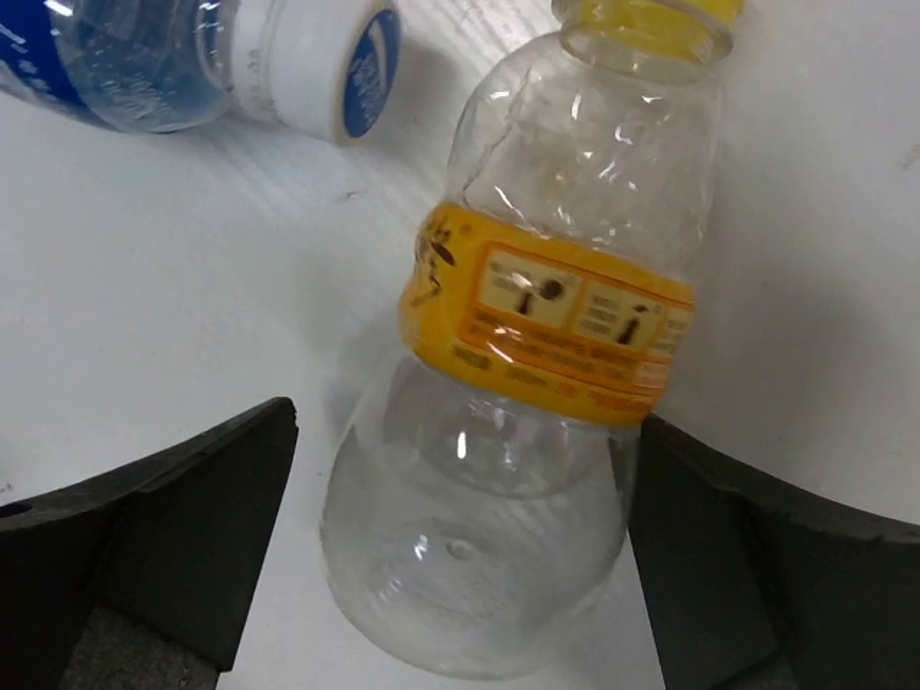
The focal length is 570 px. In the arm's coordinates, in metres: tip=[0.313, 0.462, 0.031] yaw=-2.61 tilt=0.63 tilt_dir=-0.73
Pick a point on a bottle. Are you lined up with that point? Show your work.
Bottle: pixel (475, 528)
Where the gripper would land if lowered vertically: (450, 413)
Error right in the image ≈ 0.015 m
Error up in the image ≈ -0.009 m
Image right, in the arm's axes = (cos(yaw), sin(yaw)) = (cos(-2.61), sin(-2.61)) = (-0.862, -0.507)
Image up, in the arm's axes = (-sin(yaw), cos(yaw)) = (0.507, -0.862)
Move = error right · image right + error up · image up = 0.015 · (-0.862, -0.507) + (-0.009) · (0.507, -0.862) = (-0.017, 0.000) m
Goal = tip + move = (0.313, 0.462) + (-0.017, 0.000) = (0.296, 0.462) m
Length of the move = √((-0.017)² + 0.000²) = 0.017 m
Lined up (within 0.02 m)? 0.017 < 0.02, so yes
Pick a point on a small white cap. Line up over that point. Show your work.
Small white cap: pixel (314, 63)
Where the gripper would land if lowered vertically: (450, 413)
Error right in the image ≈ -0.012 m
Error up in the image ≈ 0.078 m
Image right, in the arm's axes = (cos(yaw), sin(yaw)) = (cos(-2.61), sin(-2.61)) = (-0.862, -0.507)
Image up, in the arm's axes = (-sin(yaw), cos(yaw)) = (0.507, -0.862)
Move = error right · image right + error up · image up = -0.012 · (-0.862, -0.507) + 0.078 · (0.507, -0.862) = (0.050, -0.061) m
Goal = tip + move = (0.313, 0.462) + (0.050, -0.061) = (0.363, 0.401) m
Length of the move = √(0.050² + (-0.061)²) = 0.079 m
Lined up before moving (within 0.02 m)? 0.079 ≥ 0.02, so no
